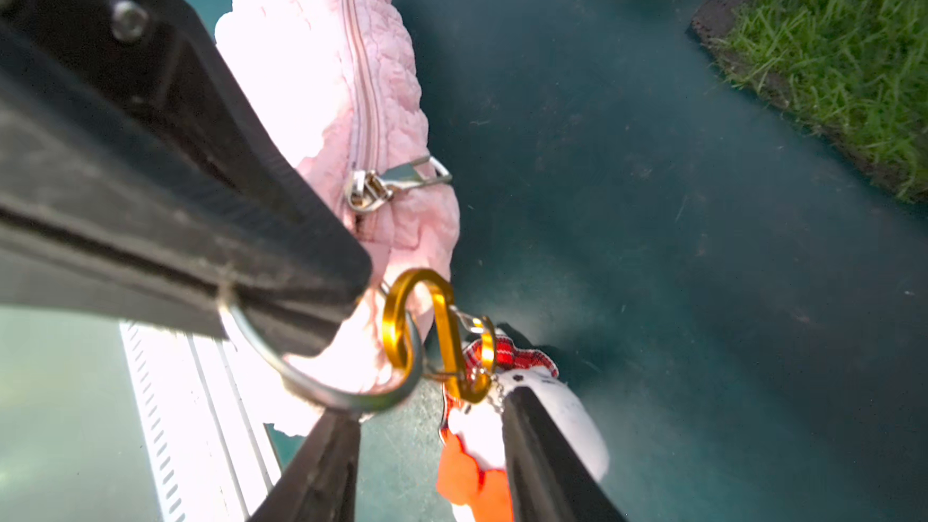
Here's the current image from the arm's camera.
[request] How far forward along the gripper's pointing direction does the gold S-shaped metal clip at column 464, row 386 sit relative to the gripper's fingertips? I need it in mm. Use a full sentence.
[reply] The gold S-shaped metal clip at column 464, row 386 lies ahead of the gripper tips, along the gripper axis, by 13mm.
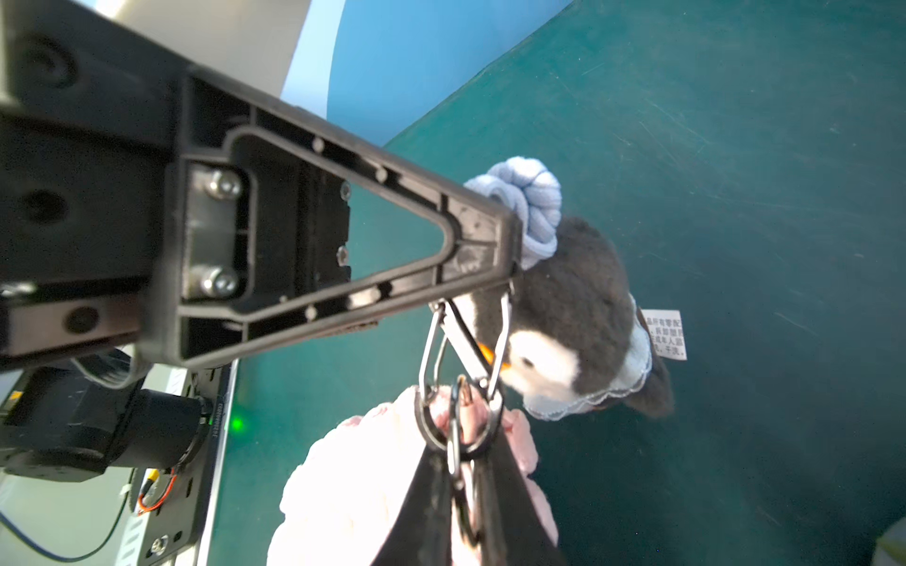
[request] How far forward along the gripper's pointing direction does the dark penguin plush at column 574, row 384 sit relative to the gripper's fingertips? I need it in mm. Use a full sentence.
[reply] The dark penguin plush at column 574, row 384 lies ahead of the gripper tips, along the gripper axis, by 31mm.
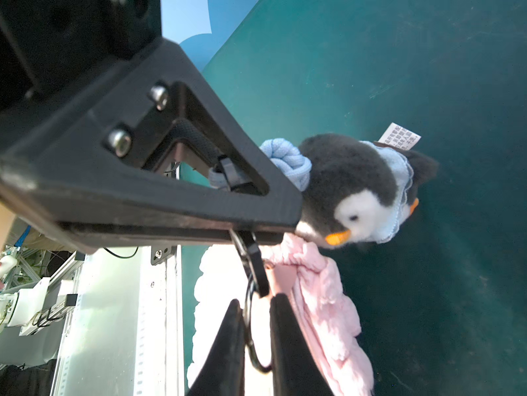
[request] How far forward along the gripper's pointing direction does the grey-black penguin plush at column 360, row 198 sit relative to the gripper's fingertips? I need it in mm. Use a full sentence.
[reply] The grey-black penguin plush at column 360, row 198 lies ahead of the gripper tips, along the gripper axis, by 28mm.
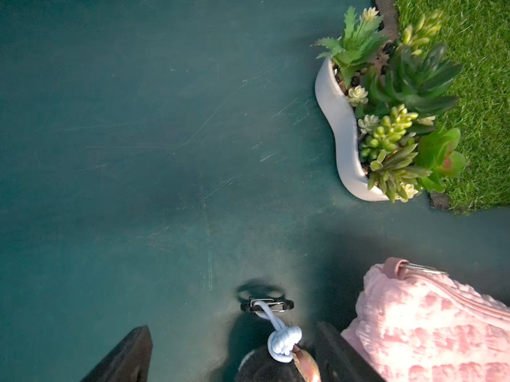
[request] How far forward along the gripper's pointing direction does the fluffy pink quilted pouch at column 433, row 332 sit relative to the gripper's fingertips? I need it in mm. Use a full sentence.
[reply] The fluffy pink quilted pouch at column 433, row 332 lies ahead of the gripper tips, along the gripper axis, by 34mm.
